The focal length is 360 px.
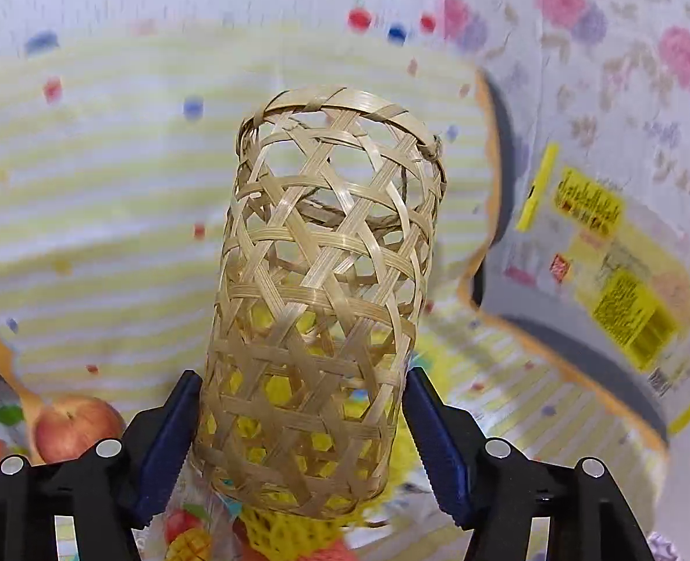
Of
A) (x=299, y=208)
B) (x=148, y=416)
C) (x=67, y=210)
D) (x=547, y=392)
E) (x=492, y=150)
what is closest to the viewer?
(x=148, y=416)

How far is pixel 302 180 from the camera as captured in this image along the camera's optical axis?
0.332 feet

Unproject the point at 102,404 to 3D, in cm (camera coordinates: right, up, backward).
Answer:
(-20.2, -10.6, -24.1)

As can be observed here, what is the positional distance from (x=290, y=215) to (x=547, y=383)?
38.5 centimetres

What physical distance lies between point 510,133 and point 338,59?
27.7 cm

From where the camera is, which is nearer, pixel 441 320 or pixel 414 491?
pixel 414 491

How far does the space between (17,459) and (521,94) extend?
0.767 metres

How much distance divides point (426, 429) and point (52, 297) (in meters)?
0.263

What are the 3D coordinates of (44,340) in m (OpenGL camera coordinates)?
(-0.235, -0.048, -0.208)

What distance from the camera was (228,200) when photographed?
10.16 inches

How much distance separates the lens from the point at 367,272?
9.8 centimetres

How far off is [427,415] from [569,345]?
16.80 inches

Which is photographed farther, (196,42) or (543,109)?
(543,109)

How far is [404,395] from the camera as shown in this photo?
111mm

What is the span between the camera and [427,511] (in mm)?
217

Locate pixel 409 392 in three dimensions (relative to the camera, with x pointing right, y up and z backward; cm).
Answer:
(2.1, -3.5, -10.8)

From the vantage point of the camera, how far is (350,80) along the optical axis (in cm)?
31.2

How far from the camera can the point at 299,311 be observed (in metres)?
0.090

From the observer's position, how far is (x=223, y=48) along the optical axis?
0.240 m

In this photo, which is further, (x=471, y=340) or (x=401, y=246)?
(x=471, y=340)

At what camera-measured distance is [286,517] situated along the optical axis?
16.0 cm

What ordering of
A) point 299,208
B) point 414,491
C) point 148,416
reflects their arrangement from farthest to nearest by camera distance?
point 414,491, point 299,208, point 148,416

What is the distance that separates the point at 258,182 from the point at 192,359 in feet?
0.760
